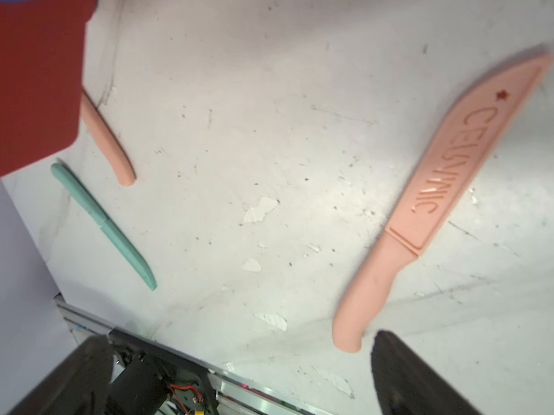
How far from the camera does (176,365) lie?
36.5 centimetres

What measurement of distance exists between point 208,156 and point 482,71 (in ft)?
0.484

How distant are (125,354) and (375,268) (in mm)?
398

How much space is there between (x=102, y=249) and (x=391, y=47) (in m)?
0.361

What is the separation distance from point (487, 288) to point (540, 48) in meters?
0.095

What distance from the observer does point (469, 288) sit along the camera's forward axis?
6.37 inches

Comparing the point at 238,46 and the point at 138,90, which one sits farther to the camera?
the point at 138,90

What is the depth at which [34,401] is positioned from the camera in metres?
0.066

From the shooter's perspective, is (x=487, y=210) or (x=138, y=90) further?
(x=138, y=90)

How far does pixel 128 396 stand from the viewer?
36.3 cm

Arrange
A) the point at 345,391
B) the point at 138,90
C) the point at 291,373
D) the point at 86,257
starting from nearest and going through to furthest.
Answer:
the point at 138,90, the point at 345,391, the point at 291,373, the point at 86,257

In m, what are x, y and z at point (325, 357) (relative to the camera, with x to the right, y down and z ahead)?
(0.032, 0.097, 0.236)

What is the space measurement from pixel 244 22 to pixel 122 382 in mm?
400

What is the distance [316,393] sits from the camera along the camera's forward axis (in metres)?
0.261

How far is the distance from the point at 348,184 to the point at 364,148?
0.020 metres

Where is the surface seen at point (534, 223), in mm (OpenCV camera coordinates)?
(99, 5, 137)

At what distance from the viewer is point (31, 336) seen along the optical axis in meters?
0.541

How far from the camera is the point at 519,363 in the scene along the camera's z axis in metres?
0.168

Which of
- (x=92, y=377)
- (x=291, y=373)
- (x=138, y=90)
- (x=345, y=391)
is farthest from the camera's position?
(x=291, y=373)

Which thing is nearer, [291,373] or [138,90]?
[138,90]

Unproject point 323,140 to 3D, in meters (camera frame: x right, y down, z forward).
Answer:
(0.022, -0.033, 0.159)

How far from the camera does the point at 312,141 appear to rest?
0.534 ft

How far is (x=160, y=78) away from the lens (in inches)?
7.53
